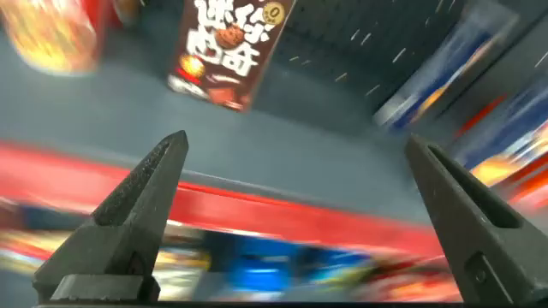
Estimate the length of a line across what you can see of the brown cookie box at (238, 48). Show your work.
Physical size ≈ 8.5 cm
Endpoints: (180, 35), (270, 56)
Apparent size = √((270 − 180)² + (56 − 35)²) = 92 px
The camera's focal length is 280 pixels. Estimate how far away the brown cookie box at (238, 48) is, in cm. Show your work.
Distance from the camera = focal length × physical size / apparent size = 280 × 8.5 / 92 = 25.9 cm
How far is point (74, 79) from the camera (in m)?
0.250
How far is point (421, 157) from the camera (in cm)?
11.0
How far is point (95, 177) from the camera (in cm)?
19.5
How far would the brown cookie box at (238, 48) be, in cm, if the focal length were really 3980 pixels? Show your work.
Distance from the camera = focal length × physical size / apparent size = 3980 × 8.5 / 92 = 367.7 cm
